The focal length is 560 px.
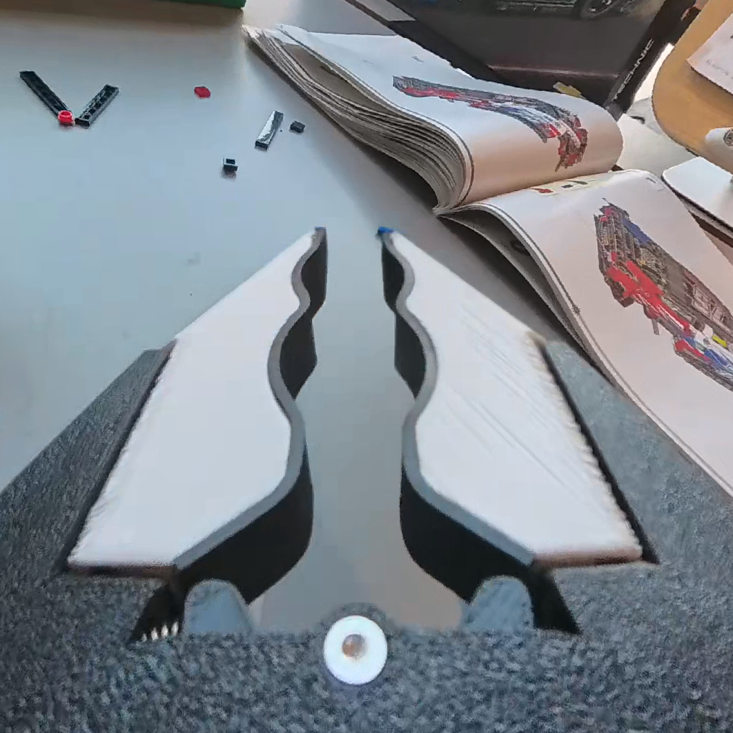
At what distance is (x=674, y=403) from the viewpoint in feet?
0.96

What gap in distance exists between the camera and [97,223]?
251 mm

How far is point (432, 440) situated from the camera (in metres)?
0.08

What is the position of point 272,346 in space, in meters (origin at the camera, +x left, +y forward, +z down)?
(0.016, 0.095, -0.004)

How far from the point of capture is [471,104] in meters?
0.37

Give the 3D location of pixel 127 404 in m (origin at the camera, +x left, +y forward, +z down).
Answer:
(0.036, 0.084, 0.005)

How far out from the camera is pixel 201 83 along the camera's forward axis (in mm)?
362

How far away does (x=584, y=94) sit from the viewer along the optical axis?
511 millimetres

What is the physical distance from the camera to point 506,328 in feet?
0.33

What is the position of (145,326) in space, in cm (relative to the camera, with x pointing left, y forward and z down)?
(9.0, 22.4, -1.9)

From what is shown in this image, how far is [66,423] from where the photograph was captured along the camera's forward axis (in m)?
0.19

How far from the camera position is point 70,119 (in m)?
0.29
